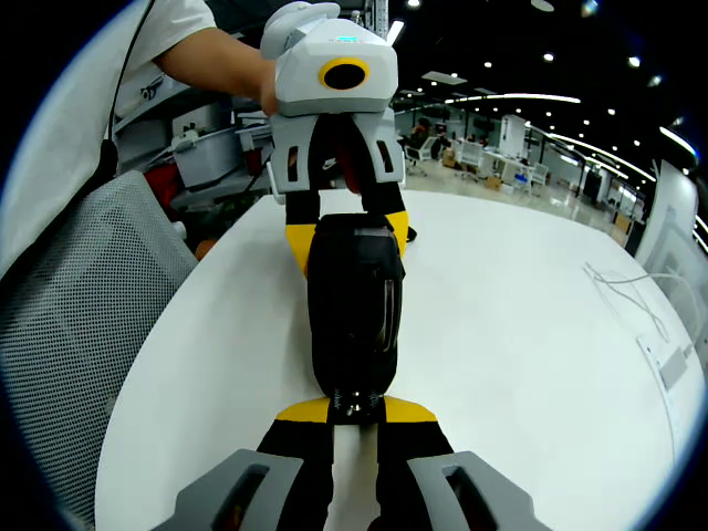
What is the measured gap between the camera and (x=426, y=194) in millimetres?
429

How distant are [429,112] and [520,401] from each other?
582.8cm

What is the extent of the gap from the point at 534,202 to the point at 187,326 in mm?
4114

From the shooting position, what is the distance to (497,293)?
0.20 m

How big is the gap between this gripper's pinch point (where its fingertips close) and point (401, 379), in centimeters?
2.5

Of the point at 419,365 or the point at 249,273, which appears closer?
the point at 419,365

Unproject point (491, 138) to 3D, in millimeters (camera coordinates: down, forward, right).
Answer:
(-3239, 3955, 3062)

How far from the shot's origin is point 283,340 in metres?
0.16

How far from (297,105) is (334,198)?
322 millimetres

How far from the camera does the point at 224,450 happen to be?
0.09 metres

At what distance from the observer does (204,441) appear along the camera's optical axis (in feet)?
0.30

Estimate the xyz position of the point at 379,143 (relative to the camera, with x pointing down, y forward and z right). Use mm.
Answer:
(-97, 143, 16)

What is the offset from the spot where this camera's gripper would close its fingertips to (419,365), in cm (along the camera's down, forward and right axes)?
(-0.7, 1.7, 3.7)

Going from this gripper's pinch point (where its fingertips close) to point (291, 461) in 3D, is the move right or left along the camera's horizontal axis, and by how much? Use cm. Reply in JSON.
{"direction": "left", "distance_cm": 2.2}

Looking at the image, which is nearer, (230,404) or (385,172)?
(230,404)

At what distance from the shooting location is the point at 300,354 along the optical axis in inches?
5.97

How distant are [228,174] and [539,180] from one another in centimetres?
485.4

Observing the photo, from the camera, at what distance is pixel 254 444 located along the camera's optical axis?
9.7 centimetres

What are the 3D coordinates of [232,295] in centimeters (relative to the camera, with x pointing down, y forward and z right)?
(1.4, 19.8, -11.6)

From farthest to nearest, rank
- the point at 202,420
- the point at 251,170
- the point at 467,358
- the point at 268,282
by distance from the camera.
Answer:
the point at 251,170 > the point at 268,282 > the point at 467,358 > the point at 202,420

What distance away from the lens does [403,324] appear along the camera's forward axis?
17.0cm

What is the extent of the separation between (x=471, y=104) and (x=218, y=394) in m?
6.08

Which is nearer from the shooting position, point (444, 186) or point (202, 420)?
point (202, 420)

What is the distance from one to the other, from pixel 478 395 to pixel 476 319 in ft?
0.23

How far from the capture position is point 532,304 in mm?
185

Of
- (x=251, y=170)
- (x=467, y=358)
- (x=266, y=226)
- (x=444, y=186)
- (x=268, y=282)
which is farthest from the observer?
(x=444, y=186)

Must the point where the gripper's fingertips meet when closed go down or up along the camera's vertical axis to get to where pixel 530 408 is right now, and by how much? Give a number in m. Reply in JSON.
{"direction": "down", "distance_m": 0.024}
